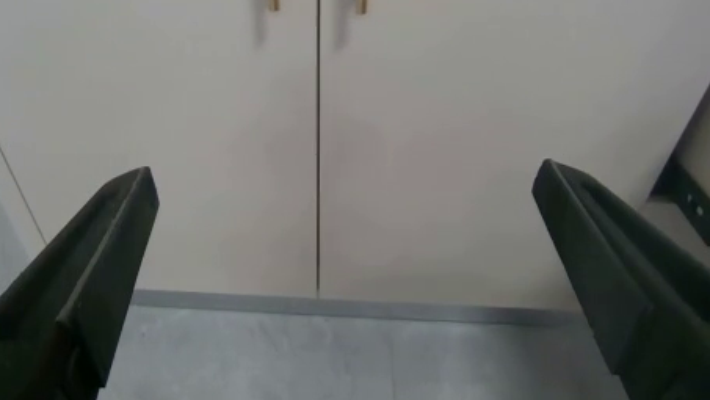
From the camera's viewpoint, the closer of the spot at pixel column 682, row 174 and the spot at pixel column 234, row 256 is the spot at pixel column 682, row 174.
A straight line from the cabinet doors at column 307, row 88 to the spot at pixel column 682, row 174 would be 430 mm long.
The depth of the spot at pixel column 477, row 256 exceeds that of the spot at pixel column 309, row 126 by 132 mm.
The range from the camera to the spot at pixel column 682, row 124 is 562 mm.
In camera coordinates, the cabinet doors at column 307, row 88 has a depth of 532 mm.
The range from the camera to the spot at pixel column 478, row 134 is 570 mm.
In camera coordinates, the spot at pixel column 152, row 80 has a depth of 523 mm.
